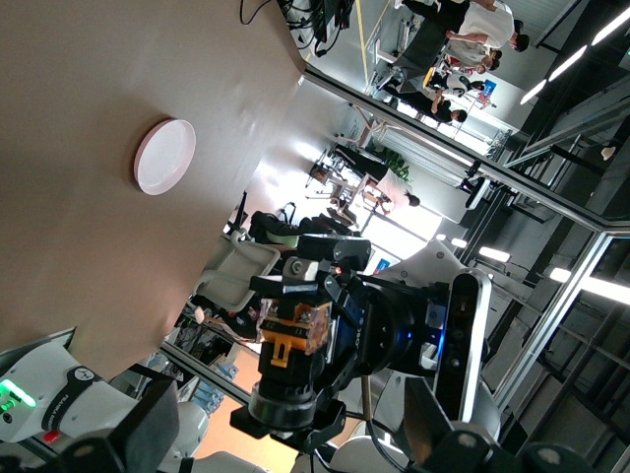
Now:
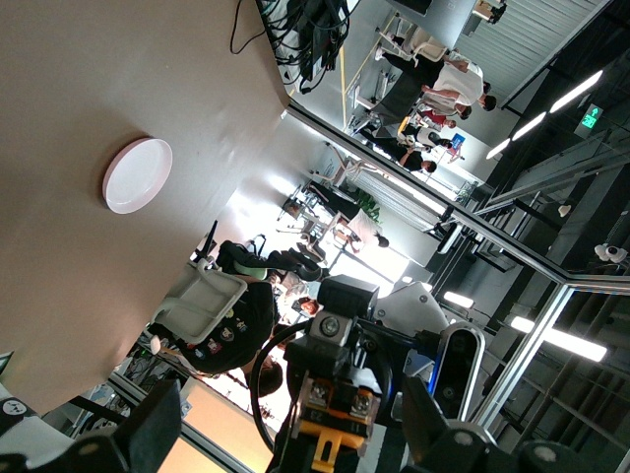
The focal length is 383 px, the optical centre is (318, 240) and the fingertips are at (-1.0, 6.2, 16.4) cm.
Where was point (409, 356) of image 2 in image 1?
[430, 309]
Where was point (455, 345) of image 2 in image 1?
[459, 290]
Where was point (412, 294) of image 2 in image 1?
[430, 251]
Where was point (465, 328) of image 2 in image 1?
[466, 272]
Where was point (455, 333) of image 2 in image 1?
[457, 278]
